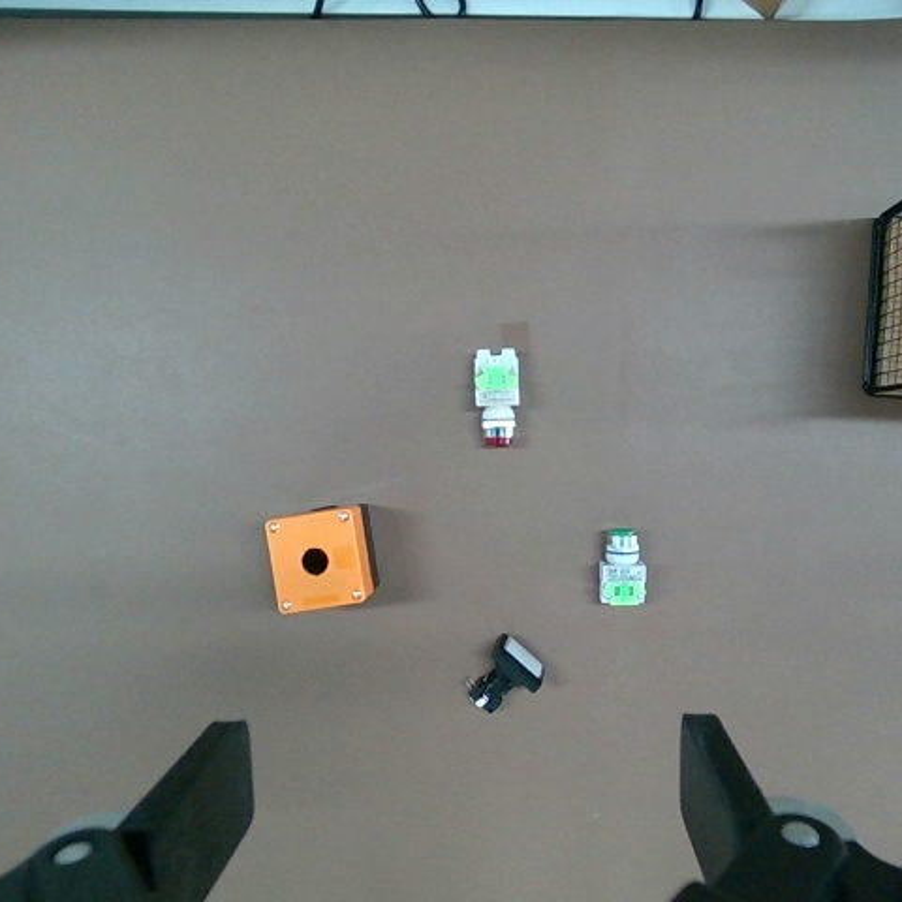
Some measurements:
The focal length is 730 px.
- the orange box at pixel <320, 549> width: 8.2 cm
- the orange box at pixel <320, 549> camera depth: 58.9 cm
